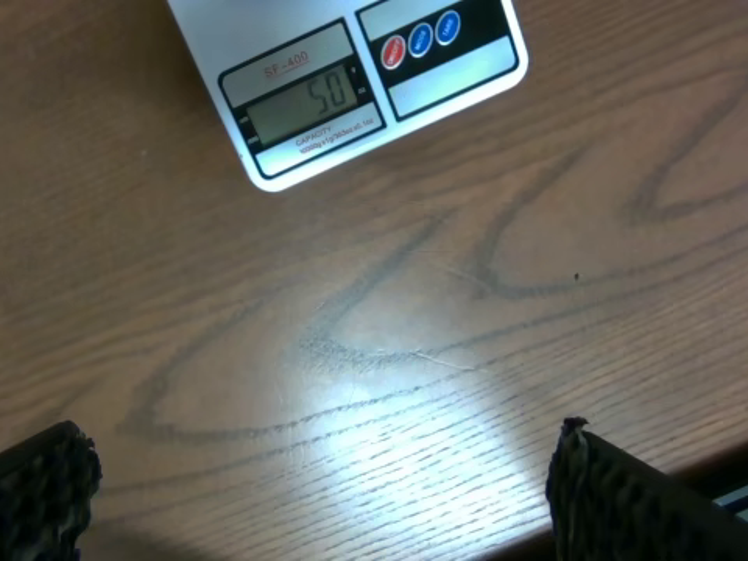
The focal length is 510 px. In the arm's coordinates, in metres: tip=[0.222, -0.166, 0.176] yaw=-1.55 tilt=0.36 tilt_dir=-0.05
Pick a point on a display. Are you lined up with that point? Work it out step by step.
Display: at (318, 98)
Where the gripper would land: (316, 310)
Error right in the image ≈ 0.000 m
Error up in the image ≈ 0.108 m
Image right, in the arm's axes = (cos(yaw), sin(yaw)) = (cos(-1.55), sin(-1.55)) = (0.021, -1.000)
Image up, in the arm's axes = (-sin(yaw), cos(yaw)) = (1.000, 0.021)
Move = error right × image right + error up × image up = 0.000 × (0.021, -1.000) + 0.108 × (1.000, 0.021) = (0.108, 0.002) m
Target = tip + move = (0.222, -0.166) + (0.108, 0.002) = (0.330, -0.164) m
Distance to move = √(0.108² + 0.002²) = 0.108 m
Lined up (within 0.02 m)? 0.108 ≥ 0.02, so no
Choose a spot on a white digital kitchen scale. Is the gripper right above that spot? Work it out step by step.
White digital kitchen scale: at (332, 72)
Where the gripper would land: (316, 310)
Error right in the image ≈ 0.007 m
Error up in the image ≈ 0.121 m
Image right, in the arm's axes = (cos(yaw), sin(yaw)) = (cos(-1.55), sin(-1.55)) = (0.021, -1.000)
Image up, in the arm's axes = (-sin(yaw), cos(yaw)) = (1.000, 0.021)
Move = error right × image right + error up × image up = 0.007 × (0.021, -1.000) + 0.121 × (1.000, 0.021) = (0.121, -0.004) m
Target = tip + move = (0.222, -0.166) + (0.121, -0.004) = (0.343, -0.170) m
Distance to move = √(0.121² + (-0.004)²) = 0.121 m
Lined up (within 0.02 m)? 0.121 ≥ 0.02, so no
